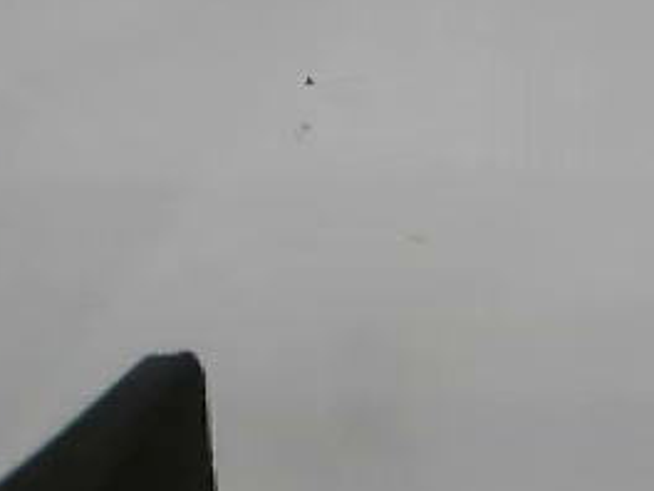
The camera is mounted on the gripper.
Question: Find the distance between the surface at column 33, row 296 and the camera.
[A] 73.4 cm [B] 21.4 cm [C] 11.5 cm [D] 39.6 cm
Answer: D

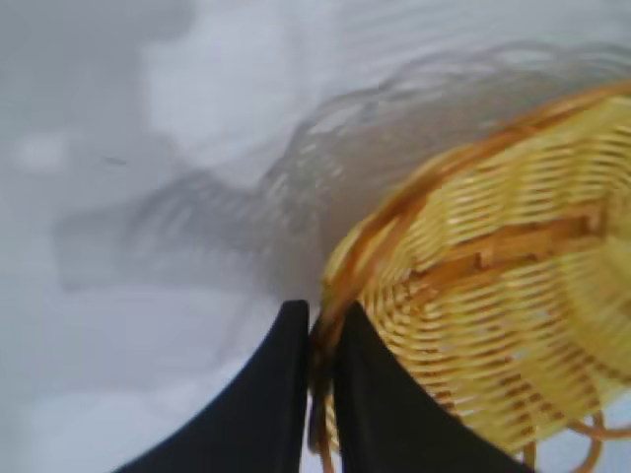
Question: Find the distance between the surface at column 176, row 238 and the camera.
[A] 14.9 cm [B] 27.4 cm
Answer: A

